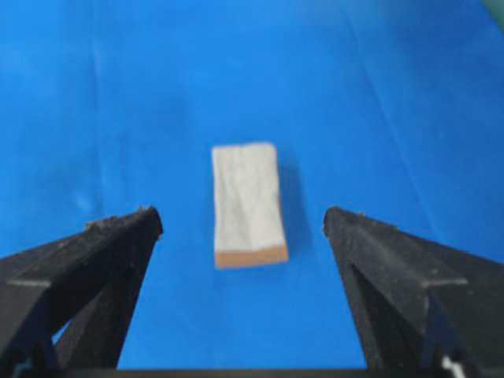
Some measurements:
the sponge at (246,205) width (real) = 54 millimetres
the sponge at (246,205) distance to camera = 428 millimetres
